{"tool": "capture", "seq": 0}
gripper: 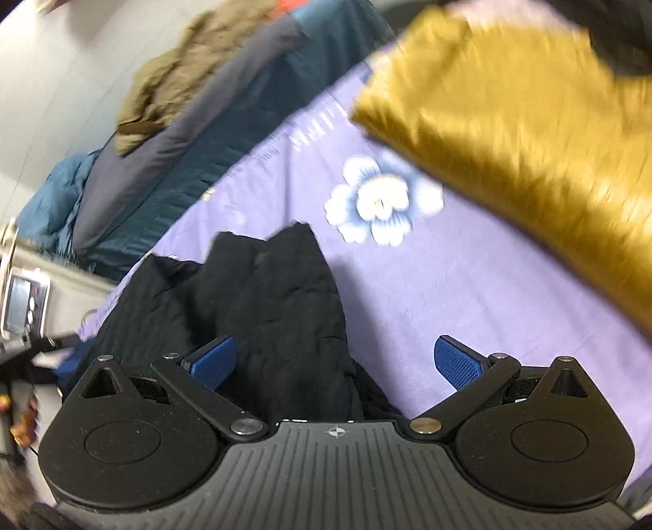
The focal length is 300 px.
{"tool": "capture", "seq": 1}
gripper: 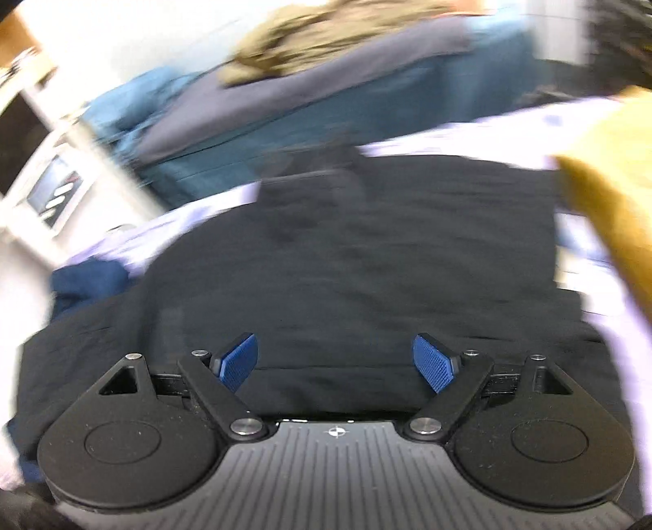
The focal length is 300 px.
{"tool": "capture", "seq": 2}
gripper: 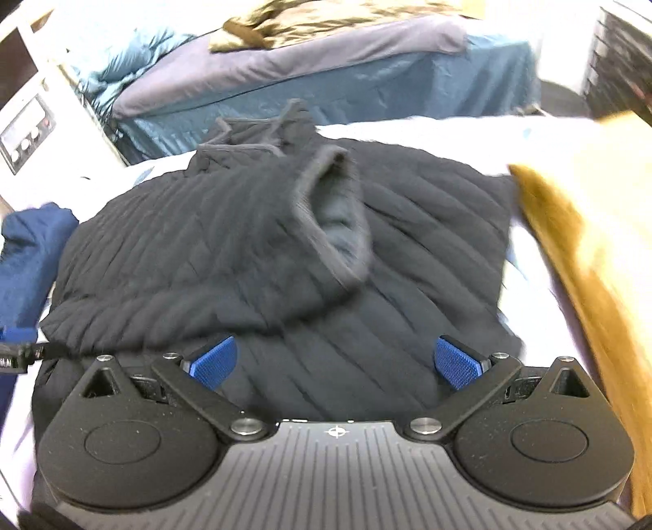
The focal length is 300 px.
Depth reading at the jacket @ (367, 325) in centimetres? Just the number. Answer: 17.6
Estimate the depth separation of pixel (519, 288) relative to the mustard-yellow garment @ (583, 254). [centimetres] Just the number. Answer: 4.4
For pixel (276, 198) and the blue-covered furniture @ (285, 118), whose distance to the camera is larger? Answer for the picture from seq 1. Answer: blue-covered furniture @ (285, 118)
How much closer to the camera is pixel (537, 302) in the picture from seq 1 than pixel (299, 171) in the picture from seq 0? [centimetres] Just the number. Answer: 23.9
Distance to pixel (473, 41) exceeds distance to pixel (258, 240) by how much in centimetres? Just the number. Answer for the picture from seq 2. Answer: 28.3
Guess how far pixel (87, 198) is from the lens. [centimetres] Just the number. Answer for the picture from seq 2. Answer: 48.3
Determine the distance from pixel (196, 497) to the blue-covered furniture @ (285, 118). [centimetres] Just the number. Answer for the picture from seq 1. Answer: 93.8
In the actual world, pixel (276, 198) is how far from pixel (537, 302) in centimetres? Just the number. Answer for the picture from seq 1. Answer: 30.5
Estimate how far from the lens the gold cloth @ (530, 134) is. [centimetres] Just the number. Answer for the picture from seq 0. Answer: 21.1
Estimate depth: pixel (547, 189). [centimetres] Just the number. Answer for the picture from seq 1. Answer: 22.4
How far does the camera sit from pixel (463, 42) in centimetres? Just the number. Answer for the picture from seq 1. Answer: 52.7
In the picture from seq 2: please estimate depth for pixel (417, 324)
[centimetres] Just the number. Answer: 17.3
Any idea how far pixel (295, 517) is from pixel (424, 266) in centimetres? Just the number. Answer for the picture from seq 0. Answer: 28.2
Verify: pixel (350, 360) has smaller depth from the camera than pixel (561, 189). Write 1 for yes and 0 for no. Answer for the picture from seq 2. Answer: 1
